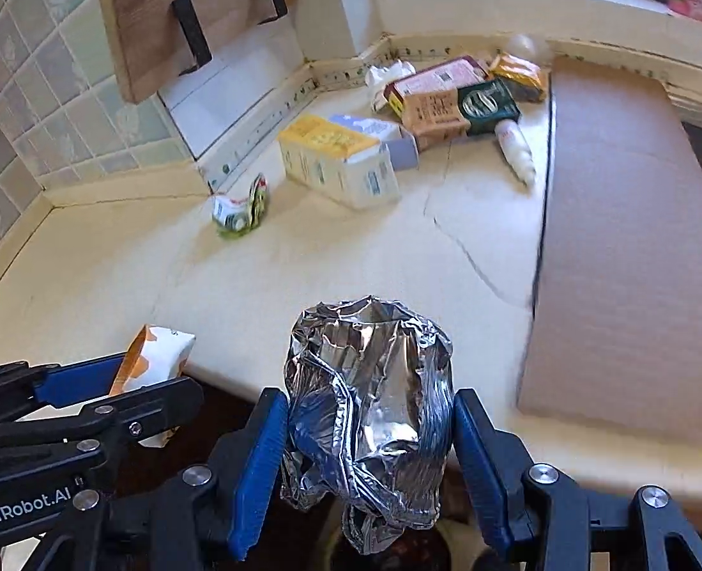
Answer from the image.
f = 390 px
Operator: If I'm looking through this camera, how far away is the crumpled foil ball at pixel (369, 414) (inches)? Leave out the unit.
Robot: 4
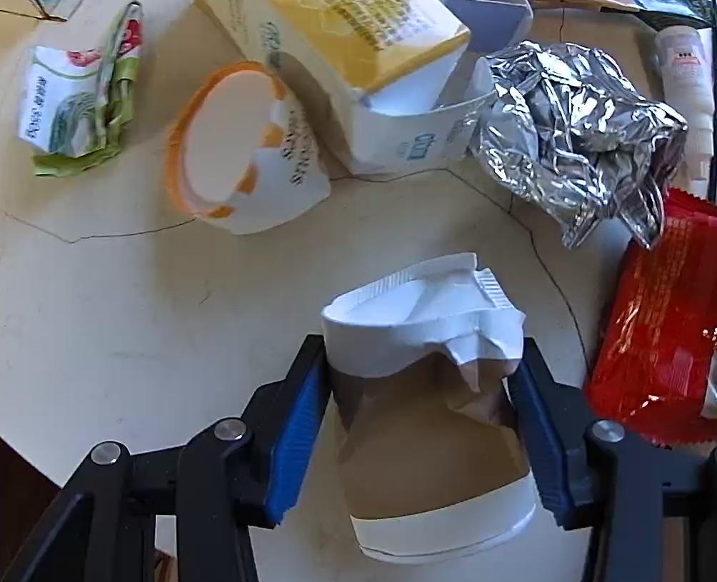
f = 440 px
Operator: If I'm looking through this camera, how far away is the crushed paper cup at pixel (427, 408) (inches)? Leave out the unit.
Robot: 4
